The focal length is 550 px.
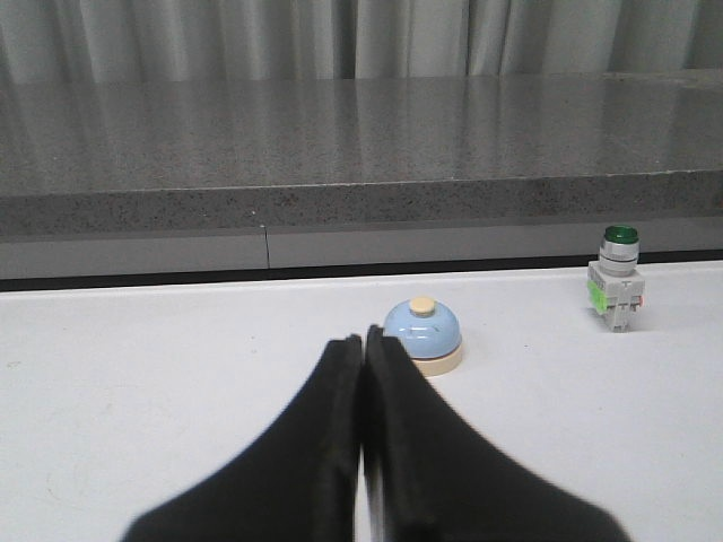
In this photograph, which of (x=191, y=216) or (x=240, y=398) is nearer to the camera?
(x=240, y=398)

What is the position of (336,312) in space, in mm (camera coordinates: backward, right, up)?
(-486, -23, -58)

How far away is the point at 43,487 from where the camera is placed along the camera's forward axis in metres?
0.322

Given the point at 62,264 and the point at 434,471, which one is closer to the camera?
the point at 434,471

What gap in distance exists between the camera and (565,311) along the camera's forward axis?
0.479 m

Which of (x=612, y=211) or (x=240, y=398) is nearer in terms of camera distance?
(x=240, y=398)

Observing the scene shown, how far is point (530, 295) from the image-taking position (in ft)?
1.654

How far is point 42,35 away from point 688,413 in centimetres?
117.3

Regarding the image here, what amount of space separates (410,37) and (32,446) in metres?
0.928

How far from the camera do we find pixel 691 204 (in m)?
0.522

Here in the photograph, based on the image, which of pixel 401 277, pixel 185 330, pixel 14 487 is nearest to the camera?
pixel 14 487

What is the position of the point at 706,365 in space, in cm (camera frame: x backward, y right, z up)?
(-40.8, 25.2, -8.7)

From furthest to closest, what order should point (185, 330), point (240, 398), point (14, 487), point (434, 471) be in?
point (185, 330) → point (240, 398) → point (14, 487) → point (434, 471)

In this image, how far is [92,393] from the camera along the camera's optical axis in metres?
0.395

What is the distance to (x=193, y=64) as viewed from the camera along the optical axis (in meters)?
1.059

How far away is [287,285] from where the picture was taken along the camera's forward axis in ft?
1.742

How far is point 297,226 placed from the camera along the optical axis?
52.0cm

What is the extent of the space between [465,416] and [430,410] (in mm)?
300

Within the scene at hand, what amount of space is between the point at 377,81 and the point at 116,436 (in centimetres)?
80.7

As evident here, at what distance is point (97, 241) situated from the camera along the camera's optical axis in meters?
0.517

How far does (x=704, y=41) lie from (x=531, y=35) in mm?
358

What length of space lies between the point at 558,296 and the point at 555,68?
79.7cm

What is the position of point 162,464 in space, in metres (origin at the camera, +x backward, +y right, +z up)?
(-0.335, -0.120, -0.131)
